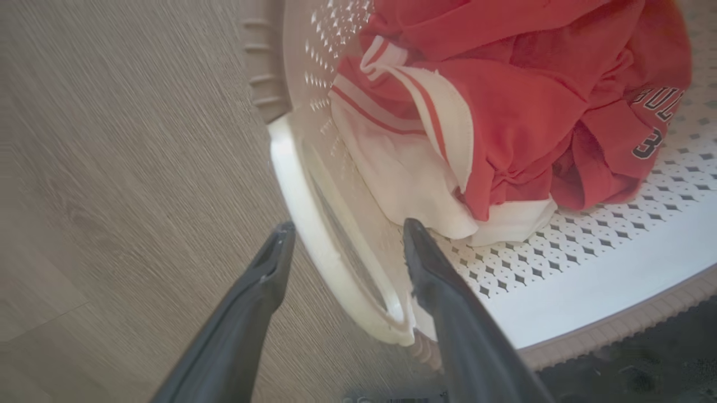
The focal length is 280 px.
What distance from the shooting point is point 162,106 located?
23.6 centimetres

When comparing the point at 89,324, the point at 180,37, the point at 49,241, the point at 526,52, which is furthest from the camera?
the point at 89,324

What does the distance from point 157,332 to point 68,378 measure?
0.179 metres

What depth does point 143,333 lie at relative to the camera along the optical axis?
1.092 feet

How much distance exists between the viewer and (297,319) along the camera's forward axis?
0.329m

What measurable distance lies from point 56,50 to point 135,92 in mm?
69

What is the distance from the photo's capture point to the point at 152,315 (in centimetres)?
32.3

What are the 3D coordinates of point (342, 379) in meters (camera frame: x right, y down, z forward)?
(-0.019, 0.260, 0.370)

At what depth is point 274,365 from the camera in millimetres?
357

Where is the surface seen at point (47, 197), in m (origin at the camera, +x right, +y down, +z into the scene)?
(-0.307, 0.006, 0.259)

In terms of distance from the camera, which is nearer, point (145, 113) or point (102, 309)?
point (145, 113)

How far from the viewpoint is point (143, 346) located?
34.1 cm

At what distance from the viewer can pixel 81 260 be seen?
0.288m

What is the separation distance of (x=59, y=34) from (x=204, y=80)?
0.395ft

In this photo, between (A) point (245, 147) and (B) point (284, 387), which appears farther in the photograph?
(B) point (284, 387)

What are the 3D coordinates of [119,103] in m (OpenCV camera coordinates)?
(-0.207, -0.077, 0.232)

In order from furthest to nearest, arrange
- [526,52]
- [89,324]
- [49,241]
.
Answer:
1. [89,324]
2. [49,241]
3. [526,52]

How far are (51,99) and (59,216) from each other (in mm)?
120

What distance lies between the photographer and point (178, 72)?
0.744 ft

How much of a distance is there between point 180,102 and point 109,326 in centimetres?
30.2

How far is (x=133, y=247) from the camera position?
0.286 meters

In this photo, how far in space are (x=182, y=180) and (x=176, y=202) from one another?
0.026m

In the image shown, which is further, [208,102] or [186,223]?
[186,223]
